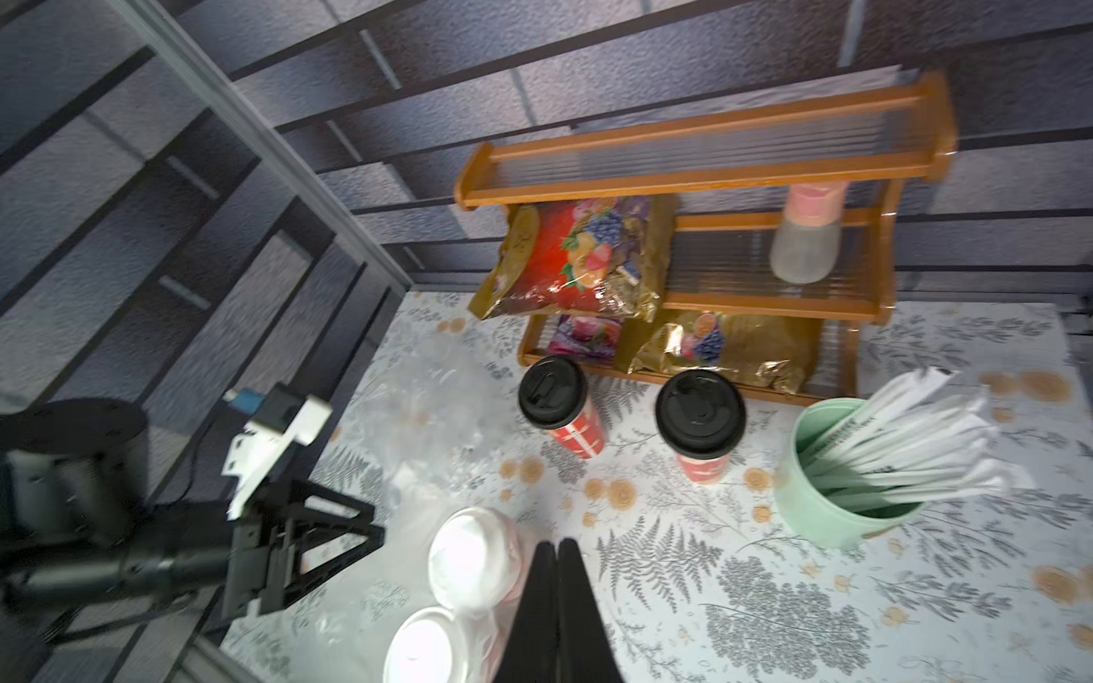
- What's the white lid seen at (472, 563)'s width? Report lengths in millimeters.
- 93 mm
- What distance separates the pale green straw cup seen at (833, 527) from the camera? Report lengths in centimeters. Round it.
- 37 cm
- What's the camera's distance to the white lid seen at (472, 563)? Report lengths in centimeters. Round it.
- 38 cm
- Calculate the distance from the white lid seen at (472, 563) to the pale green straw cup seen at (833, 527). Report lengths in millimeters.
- 352 mm
